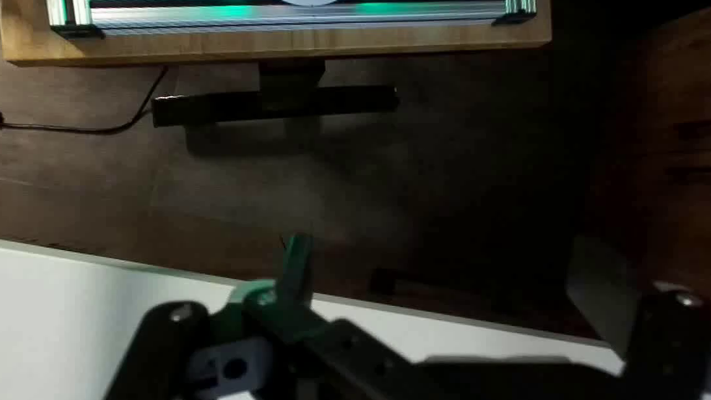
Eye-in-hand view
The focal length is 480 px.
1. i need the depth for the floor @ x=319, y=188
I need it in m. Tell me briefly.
1.45 m or so.
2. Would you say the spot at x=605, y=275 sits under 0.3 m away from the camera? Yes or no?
yes
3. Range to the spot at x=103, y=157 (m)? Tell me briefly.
About 1.33 m.
